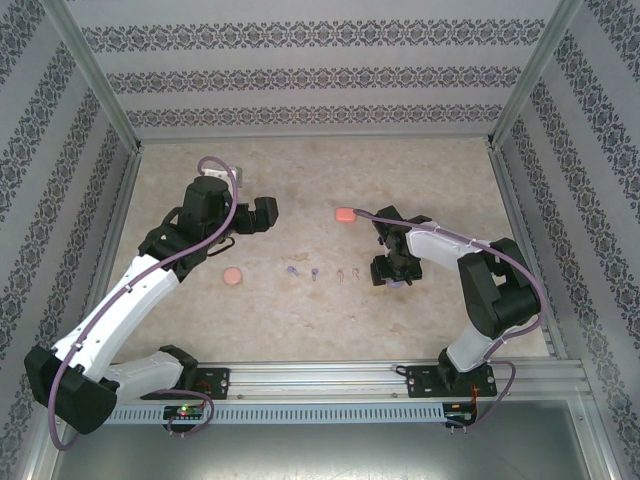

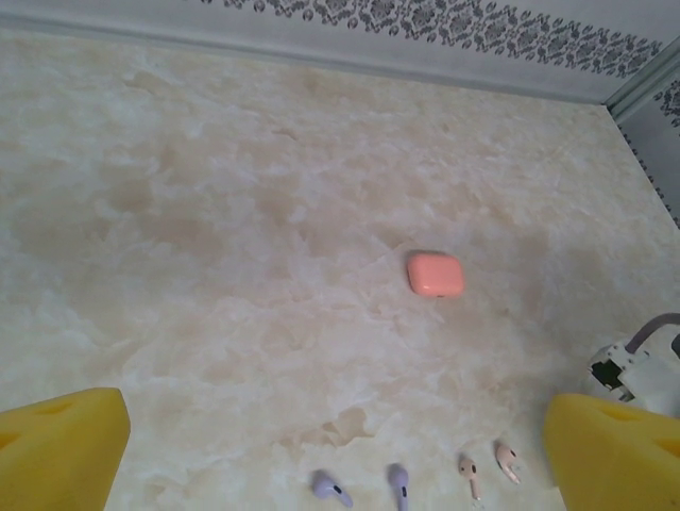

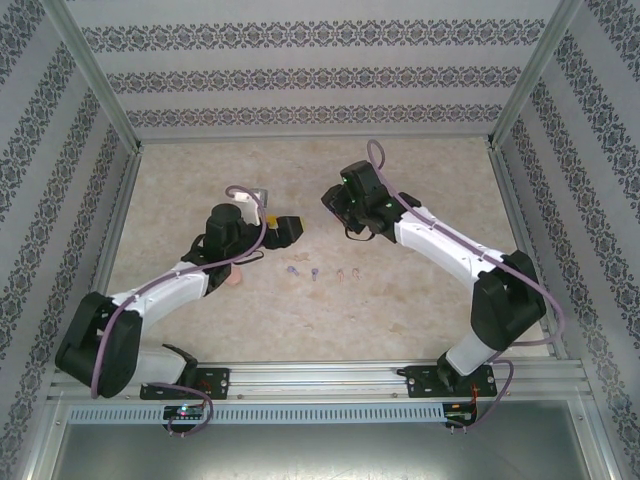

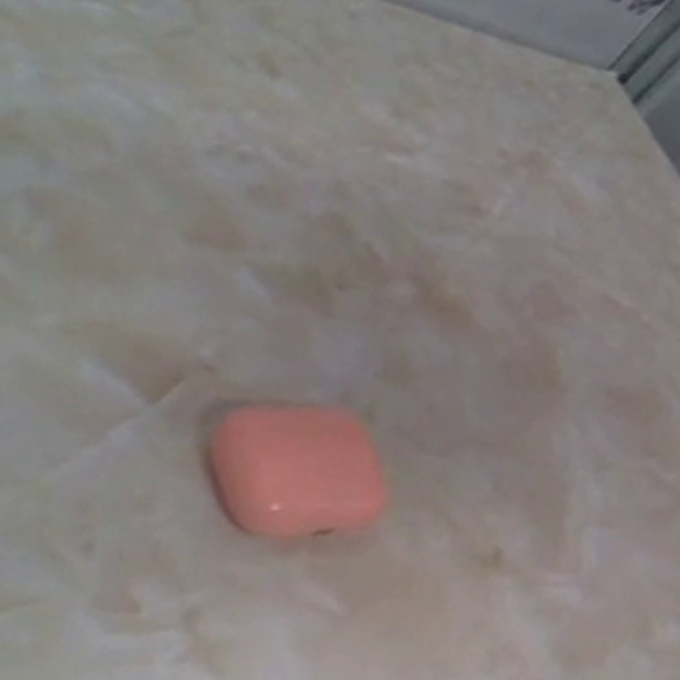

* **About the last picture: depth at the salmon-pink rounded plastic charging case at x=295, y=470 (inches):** 12.5
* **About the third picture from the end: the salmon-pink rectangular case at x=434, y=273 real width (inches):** 2.3
